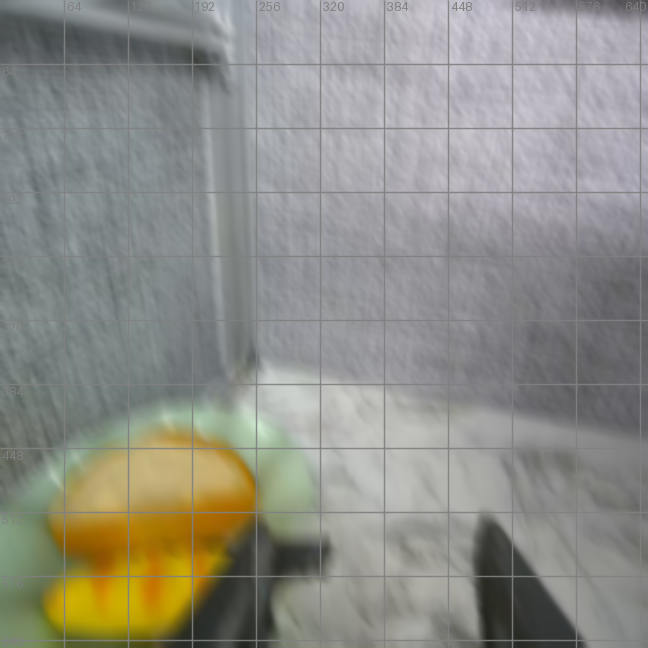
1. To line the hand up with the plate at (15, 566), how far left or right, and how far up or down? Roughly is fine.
241 mm left and 191 mm down, then it's aligned.
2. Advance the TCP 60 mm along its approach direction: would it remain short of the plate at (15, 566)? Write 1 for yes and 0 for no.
1
